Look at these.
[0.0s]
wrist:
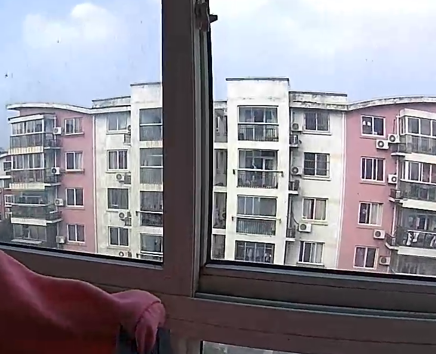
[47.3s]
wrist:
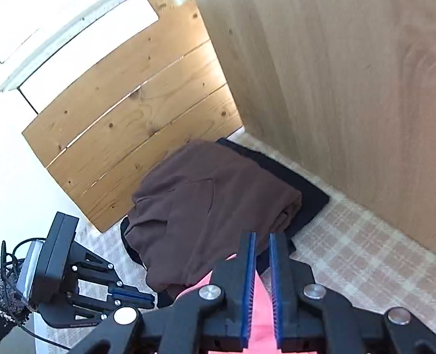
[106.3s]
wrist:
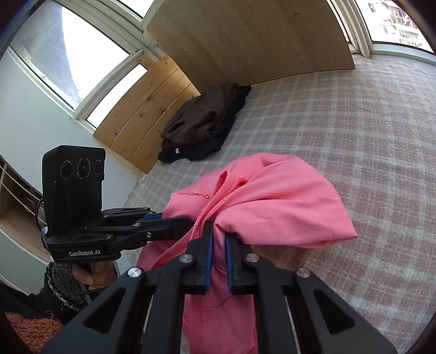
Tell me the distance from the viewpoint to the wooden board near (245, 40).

About 32.2 cm

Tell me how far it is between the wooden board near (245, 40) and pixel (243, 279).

About 48.9 cm

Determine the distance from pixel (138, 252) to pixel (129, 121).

About 44.3 cm

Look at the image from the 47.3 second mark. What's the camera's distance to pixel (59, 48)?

About 46.0 cm

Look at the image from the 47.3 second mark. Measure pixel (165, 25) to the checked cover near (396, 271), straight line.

About 53.0 cm

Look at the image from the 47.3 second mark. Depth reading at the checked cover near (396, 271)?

About 23.8 cm

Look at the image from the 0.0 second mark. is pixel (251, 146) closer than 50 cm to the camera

No

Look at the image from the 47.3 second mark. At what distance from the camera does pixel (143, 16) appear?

About 47.4 cm

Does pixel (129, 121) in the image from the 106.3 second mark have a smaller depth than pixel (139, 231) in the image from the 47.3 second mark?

No

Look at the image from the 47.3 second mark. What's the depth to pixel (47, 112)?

About 45.1 cm

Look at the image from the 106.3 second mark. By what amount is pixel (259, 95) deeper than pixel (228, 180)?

About 26.1 cm

